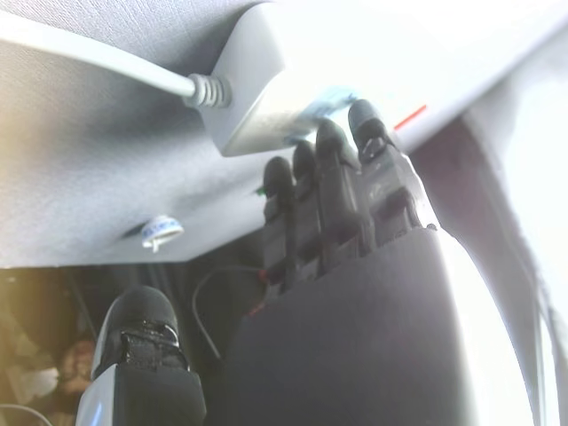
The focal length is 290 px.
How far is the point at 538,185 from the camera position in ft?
1.645

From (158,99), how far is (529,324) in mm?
689

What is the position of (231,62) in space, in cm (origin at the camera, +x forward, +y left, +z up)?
(11.9, 3.0, 6.7)

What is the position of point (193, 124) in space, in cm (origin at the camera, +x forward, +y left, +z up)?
(17.3, 6.6, 6.1)

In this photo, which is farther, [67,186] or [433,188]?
[433,188]

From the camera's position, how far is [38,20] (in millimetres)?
81

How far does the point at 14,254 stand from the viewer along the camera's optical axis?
0.223 metres

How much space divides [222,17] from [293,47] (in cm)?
3.2

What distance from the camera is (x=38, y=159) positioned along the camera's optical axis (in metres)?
0.137

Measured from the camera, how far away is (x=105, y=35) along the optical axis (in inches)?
3.79

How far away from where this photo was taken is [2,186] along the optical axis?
5.62 inches

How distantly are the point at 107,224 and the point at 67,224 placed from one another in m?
0.037

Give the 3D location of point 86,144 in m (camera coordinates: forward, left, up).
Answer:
(0.144, 0.108, 0.041)

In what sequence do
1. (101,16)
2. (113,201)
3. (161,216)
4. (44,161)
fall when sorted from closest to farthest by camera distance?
(101,16), (44,161), (113,201), (161,216)

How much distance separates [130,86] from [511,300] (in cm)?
69.2

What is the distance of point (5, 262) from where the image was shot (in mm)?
227

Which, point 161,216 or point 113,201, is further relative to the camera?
point 161,216

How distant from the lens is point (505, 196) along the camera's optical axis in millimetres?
579

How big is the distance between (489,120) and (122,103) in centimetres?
57.6

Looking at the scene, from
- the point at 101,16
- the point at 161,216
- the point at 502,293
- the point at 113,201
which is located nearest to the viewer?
the point at 101,16

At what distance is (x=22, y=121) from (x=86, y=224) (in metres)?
0.144

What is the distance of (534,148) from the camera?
468mm

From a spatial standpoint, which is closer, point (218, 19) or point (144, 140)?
point (218, 19)
